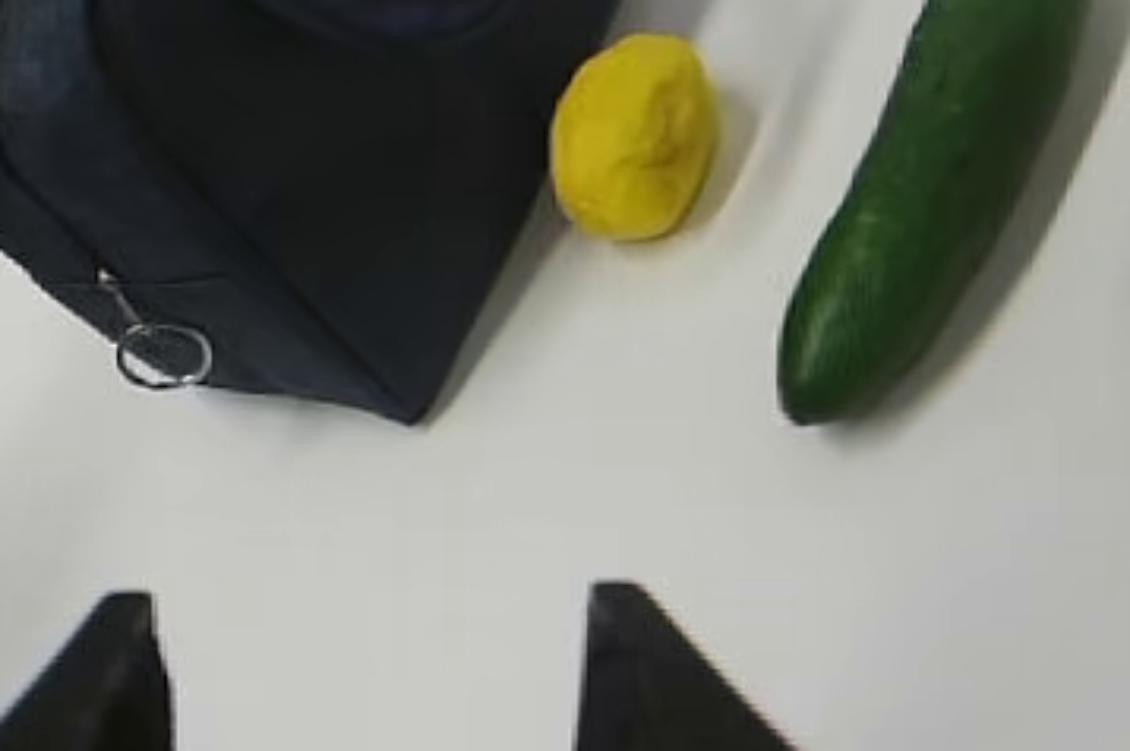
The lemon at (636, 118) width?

5.1 cm

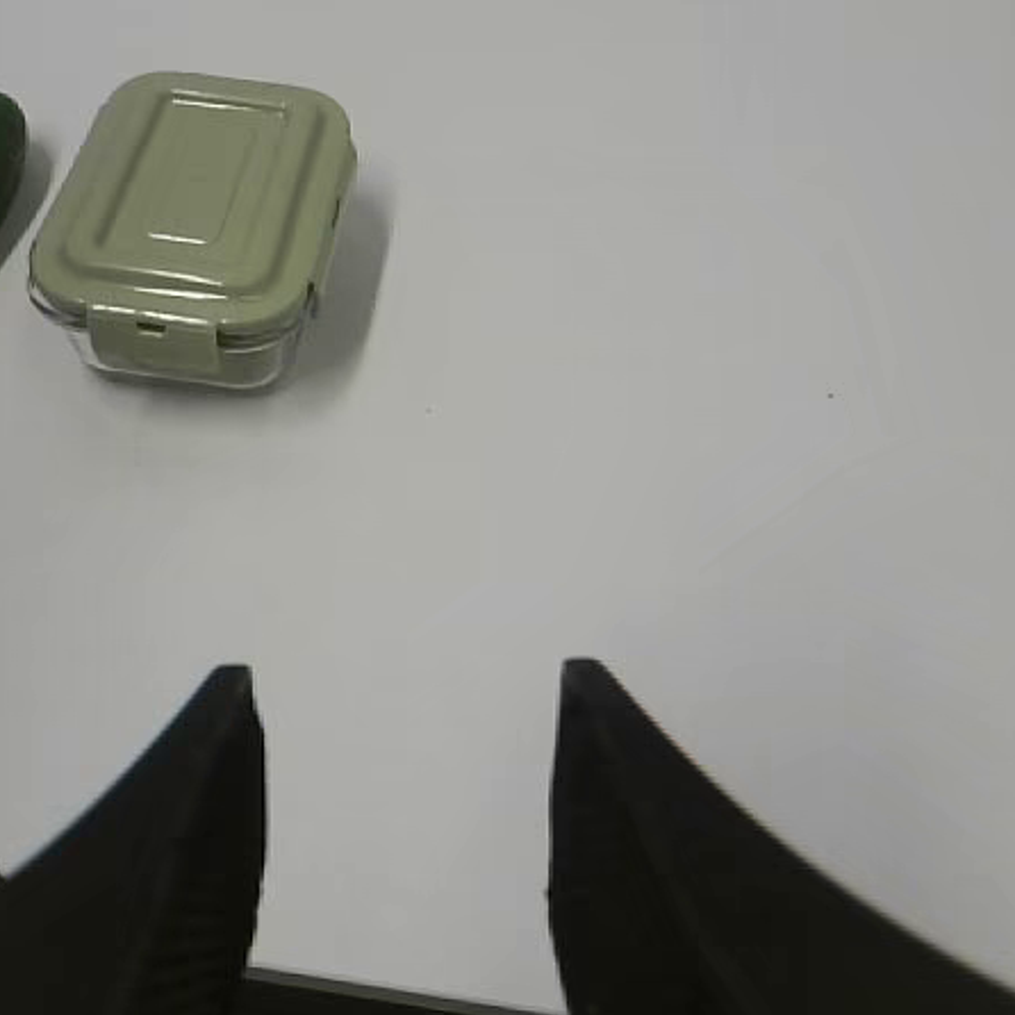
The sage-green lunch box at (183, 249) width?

10.6 cm

